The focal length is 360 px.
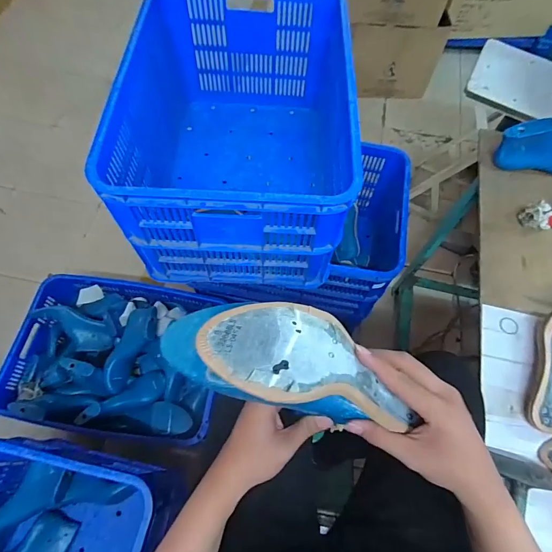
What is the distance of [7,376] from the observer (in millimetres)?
1082

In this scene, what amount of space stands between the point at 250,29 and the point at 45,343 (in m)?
1.102

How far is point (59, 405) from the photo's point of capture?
102.5cm

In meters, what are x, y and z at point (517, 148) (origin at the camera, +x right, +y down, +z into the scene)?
(0.502, -0.264, 0.742)

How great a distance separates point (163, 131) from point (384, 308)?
104.9 cm

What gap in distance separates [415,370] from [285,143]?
0.833 m

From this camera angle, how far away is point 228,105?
3.596 ft

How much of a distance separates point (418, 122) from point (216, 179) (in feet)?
5.008

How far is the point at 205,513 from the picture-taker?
380 mm

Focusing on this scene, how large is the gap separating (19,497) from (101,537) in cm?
21.7

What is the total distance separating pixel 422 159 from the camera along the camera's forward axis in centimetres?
178.2

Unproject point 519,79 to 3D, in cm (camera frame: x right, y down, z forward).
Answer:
(80.0, -64.4, 117.8)

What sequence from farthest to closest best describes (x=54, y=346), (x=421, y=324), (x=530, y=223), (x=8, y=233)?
(x=8, y=233) > (x=421, y=324) > (x=54, y=346) > (x=530, y=223)

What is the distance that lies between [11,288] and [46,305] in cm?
70.8

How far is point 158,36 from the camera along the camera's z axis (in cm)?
81.8

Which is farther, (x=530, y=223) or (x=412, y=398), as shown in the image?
(x=530, y=223)

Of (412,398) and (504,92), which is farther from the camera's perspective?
(504,92)

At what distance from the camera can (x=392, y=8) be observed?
1643 mm

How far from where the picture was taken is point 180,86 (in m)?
1.015

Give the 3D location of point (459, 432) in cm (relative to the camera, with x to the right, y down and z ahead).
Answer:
(16.1, 13.7, 31.0)

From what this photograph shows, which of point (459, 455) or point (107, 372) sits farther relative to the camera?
point (107, 372)

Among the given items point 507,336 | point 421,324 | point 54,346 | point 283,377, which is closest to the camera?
point 283,377

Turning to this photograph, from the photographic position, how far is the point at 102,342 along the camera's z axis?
1118 mm
